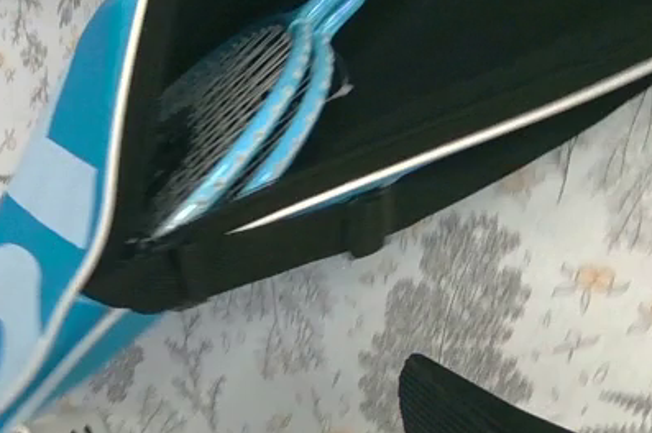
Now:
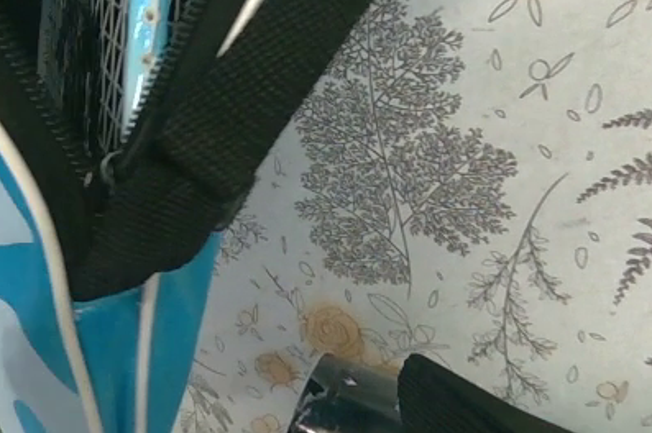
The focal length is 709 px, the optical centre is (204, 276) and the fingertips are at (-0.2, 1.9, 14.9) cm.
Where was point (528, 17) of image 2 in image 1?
[579, 300]
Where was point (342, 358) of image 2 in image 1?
out of view
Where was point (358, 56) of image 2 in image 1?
[454, 273]
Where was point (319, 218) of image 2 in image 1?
[372, 371]
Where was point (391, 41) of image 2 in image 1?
[481, 274]
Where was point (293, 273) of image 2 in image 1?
[332, 402]
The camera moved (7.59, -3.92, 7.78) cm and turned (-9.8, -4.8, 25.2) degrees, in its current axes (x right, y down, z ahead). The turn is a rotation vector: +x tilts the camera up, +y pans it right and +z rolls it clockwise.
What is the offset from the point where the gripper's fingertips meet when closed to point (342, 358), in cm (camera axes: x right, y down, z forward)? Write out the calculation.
In image 1: out of view, so can't triangulate
Depth by eye ≈ 30.9 cm
Right of the camera = (x − centre x) × depth / focal length = (342 − 204) × 30.9 / 709 = 6.0 cm
Down from the camera = (y − centre y) × depth / focal length = (358 − 276) × 30.9 / 709 = 3.6 cm
Offset = (right, down, depth) − fingertips = (6.0, 3.6, 30.9) − (-0.2, 1.9, 14.9) = (6.2, 1.7, 16.0) cm
Between the fingers? no
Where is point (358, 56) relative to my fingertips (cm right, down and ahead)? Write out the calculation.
In image 1: (454, 273)
Lens distortion: small
With the camera's turn undone = (454, 273) rotated by (9.8, 4.8, -25.2) degrees = (475, 25)
Parallax in x = 475 − 358 = 117 px
Pixels from centre = 475 − 204 = 271 px
Depth = (focal length × move right − pixels from centre × move ahead) / parallax = (709 × 7.59 − 271 × 7.78) / 117 = (5381.31 − 2108.38) / 117 = 3272.93 / 117 = 28.0 cm
Right of the camera = (x − centre x) × depth / focal length = (358 − 204) × 28.0 / 709 = 6.1 cm
Down from the camera = (y − centre y) × depth / focal length = (56 − 276) × 28.0 / 709 = -8.7 cm
Offset = (right, down, depth) − fingertips = (6.1, -8.7, 28.0) − (-0.2, 1.9, 14.9) = (6.3, -10.6, 13.1) cm
Between the fingers? no
